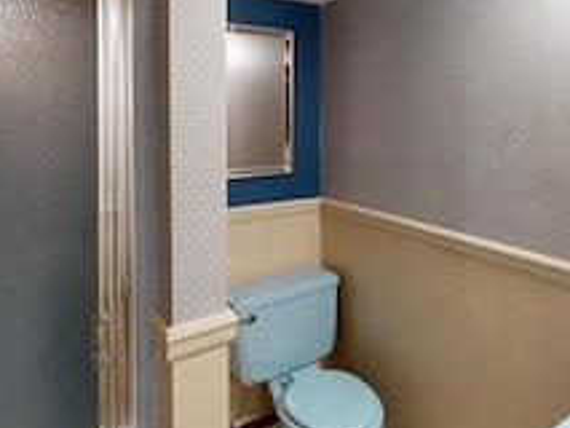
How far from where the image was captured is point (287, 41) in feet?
6.65

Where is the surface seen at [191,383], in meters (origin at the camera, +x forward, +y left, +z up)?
(1.12, 0.18, -0.32)

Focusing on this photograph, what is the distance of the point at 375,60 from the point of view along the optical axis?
181cm

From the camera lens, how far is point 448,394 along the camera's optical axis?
5.82 feet

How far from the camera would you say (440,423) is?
1.83 metres

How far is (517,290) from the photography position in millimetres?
1459

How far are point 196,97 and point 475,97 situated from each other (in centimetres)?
95

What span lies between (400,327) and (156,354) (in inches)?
41.5

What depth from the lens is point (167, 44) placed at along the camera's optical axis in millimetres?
920

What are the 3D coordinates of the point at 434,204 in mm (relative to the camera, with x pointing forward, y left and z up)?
(1685, -554, 74)

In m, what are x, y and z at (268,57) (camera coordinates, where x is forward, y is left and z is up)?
(2.02, 0.05, 0.74)

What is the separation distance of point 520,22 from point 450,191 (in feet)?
1.96

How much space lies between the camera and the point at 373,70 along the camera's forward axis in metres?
1.84

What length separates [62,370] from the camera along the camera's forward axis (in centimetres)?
119

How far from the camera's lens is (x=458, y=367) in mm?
1714

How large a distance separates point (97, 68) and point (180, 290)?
51 centimetres

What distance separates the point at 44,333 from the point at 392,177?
1.24 metres
